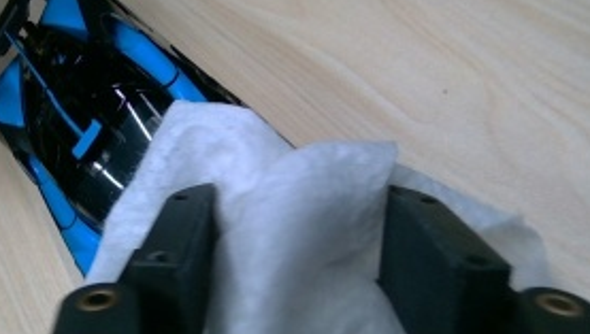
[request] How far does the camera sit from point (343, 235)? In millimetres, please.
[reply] 93 millimetres.
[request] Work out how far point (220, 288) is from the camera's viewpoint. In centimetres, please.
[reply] 8.2 centimetres.
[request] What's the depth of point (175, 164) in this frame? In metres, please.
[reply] 0.104 metres.
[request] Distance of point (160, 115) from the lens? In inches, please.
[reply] 5.6 inches.
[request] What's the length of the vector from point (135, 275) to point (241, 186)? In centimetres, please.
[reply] 3.4 centimetres.
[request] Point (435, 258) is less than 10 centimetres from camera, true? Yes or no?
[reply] Yes.
